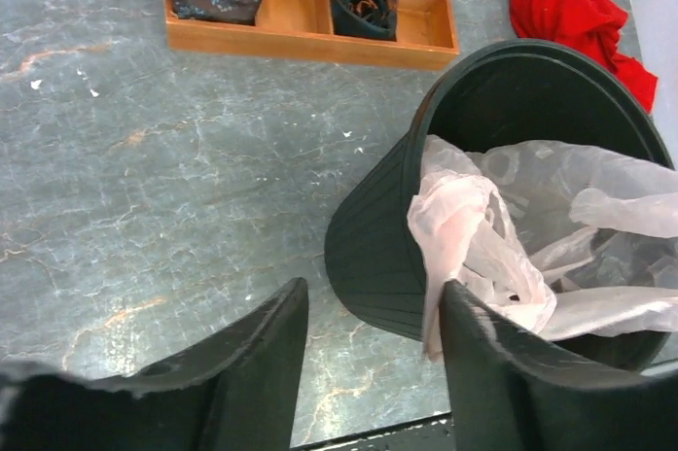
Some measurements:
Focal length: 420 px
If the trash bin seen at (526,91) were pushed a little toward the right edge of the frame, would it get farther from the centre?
yes
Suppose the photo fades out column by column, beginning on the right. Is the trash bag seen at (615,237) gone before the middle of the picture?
yes
